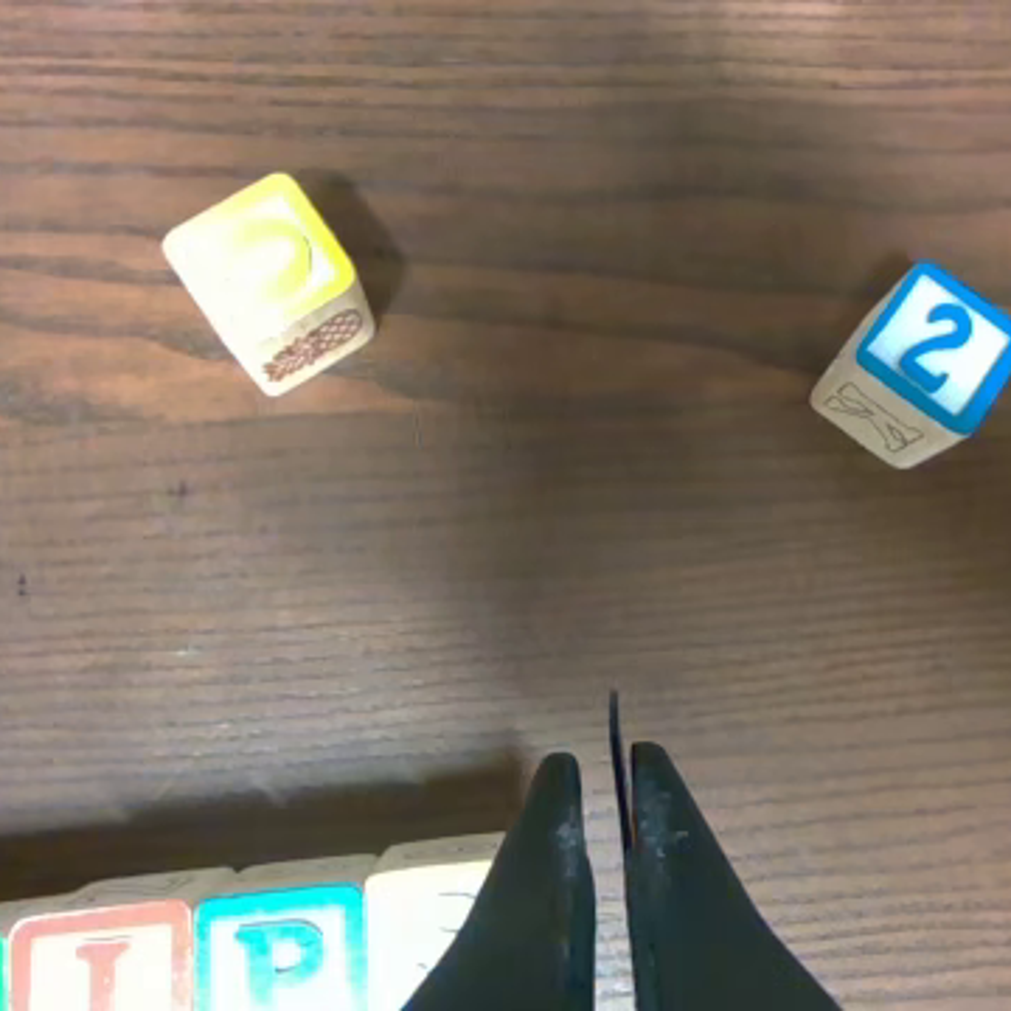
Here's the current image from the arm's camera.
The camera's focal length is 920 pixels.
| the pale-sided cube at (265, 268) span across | 2.9 cm. |
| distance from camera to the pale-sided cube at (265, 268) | 18.2 cm. |
